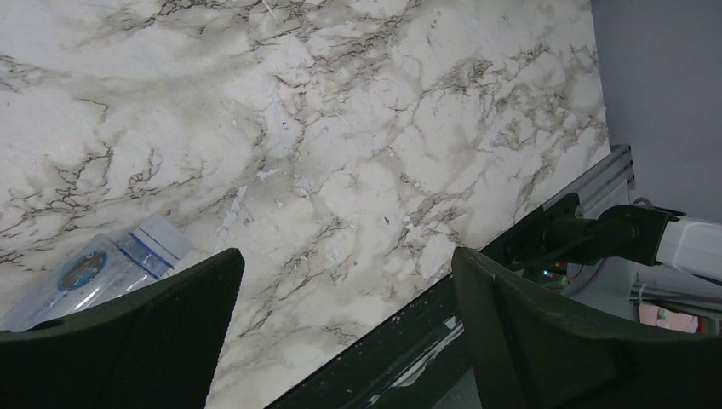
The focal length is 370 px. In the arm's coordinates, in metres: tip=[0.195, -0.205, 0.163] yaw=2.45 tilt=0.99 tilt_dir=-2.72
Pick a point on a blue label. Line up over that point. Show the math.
Blue label: pixel (86, 266)
Where the gripper would land: (235, 229)
Error right in the image ~ -0.092 m
Error up in the image ~ -0.016 m
Image right, in the arm's axes = (cos(yaw), sin(yaw)) = (cos(2.45), sin(2.45)) = (-0.770, 0.638)
Image up, in the arm's axes = (-sin(yaw), cos(yaw)) = (-0.638, -0.770)
Move = error right * image right + error up * image up = -0.092 * (-0.770, 0.638) + (-0.016) * (-0.638, -0.770) = (0.081, -0.046) m
Goal = tip + move = (0.195, -0.205) + (0.081, -0.046) = (0.276, -0.251) m
Length of the move = sqrt(0.081**2 + (-0.046)**2) = 0.093 m
Lined up already (within 0.02 m)? 0.093 >= 0.02, so no
